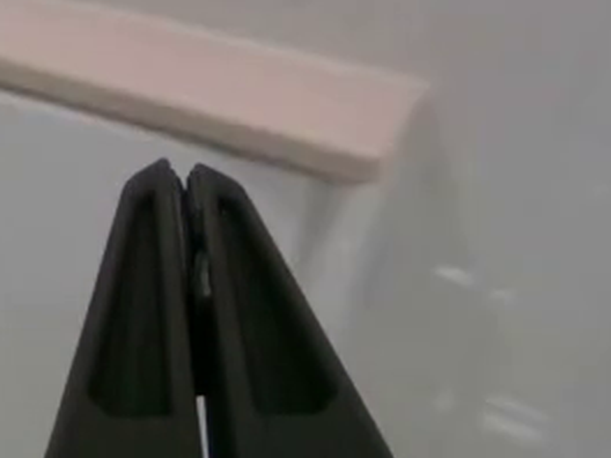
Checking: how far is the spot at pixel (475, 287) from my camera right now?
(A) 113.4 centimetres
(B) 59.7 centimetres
A
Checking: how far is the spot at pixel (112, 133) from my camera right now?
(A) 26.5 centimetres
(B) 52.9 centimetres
B
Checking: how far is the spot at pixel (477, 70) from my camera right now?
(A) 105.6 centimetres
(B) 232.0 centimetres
A
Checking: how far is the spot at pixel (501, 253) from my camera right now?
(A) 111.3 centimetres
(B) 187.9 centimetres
A
